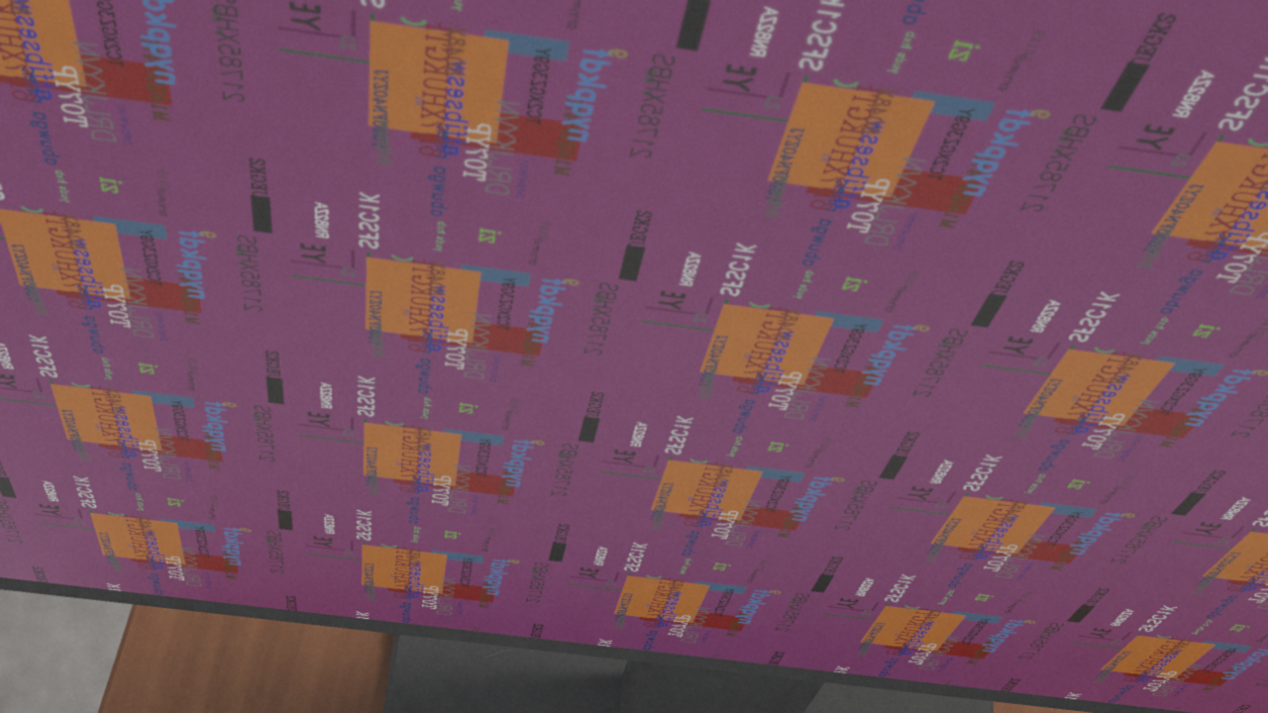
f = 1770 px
Input: is pixel (1217, 476) more distant from the lens than pixel (435, 613)
Output: No.
Input: What depth does the camera see pixel (734, 709) at? No need to be exact.
Output: 58 cm.
Input: I'd like the distance from the camera to pixel (345, 593). No need to be exact.
Output: 49 cm.
Input: Find how much deeper pixel (387, 676) is than pixel (258, 406) in this image. No need to be exact.
Output: 23 cm.
Input: In the actual world, pixel (345, 593) is how far from pixel (108, 515)? No need to be exact.
Output: 7 cm.
Input: distance from camera to pixel (108, 515)? No need to be exact.
Output: 46 cm.
Input: How far do you reckon pixel (1217, 476) is from pixel (734, 709)? No need to be exact.
Output: 23 cm.
